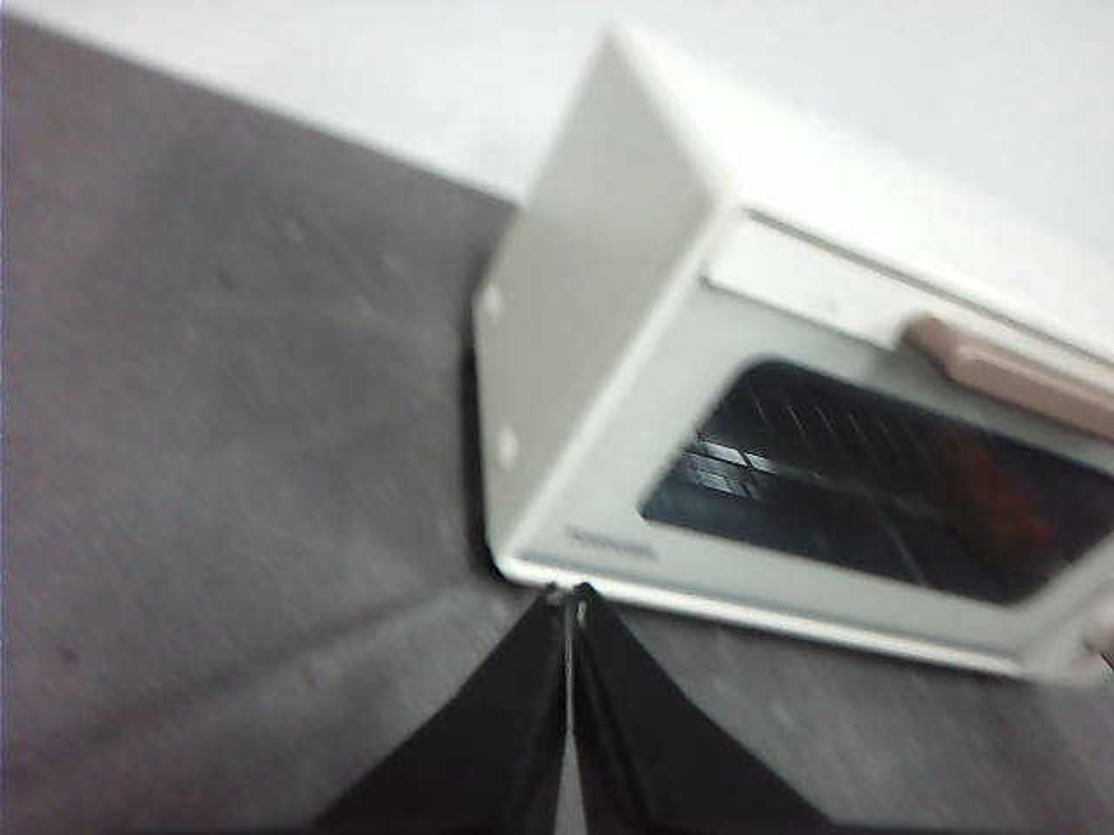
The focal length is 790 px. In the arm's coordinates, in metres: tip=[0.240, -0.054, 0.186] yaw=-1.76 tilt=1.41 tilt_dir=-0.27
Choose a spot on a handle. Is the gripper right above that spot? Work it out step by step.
Handle: pixel (984, 366)
Where the gripper would land: below the picture
Offset right in the picture ≈ 0.122 m
Offset up in the picture ≈ 0.122 m
Picture right, in the arm's axes = (cos(yaw), sin(yaw)) = (cos(-1.76), sin(-1.76)) = (-0.188, -0.982)
Picture up, in the arm's axes = (-sin(yaw), cos(yaw)) = (0.982, -0.188)
Move = offset right × picture right + offset up × picture up = 0.122 × (-0.188, -0.982) + 0.122 × (0.982, -0.188) = (0.097, -0.143) m
Target = tip + move = (0.240, -0.054) + (0.097, -0.143) = (0.337, -0.197) m
Distance to move = √(0.097² + (-0.143)²) = 0.173 m
Lined up (within 0.02 m)? 0.173 ≥ 0.02, so no
